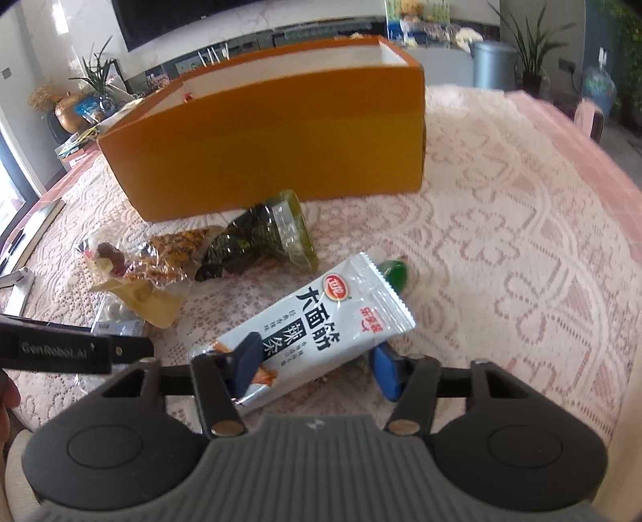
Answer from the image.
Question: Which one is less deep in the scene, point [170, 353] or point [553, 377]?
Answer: That would be point [553, 377].

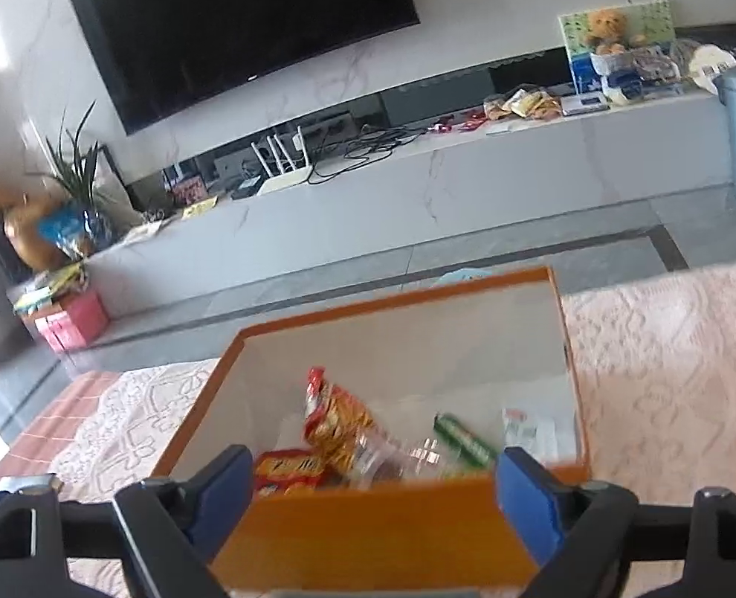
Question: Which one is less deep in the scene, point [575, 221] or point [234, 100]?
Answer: That would be point [575, 221].

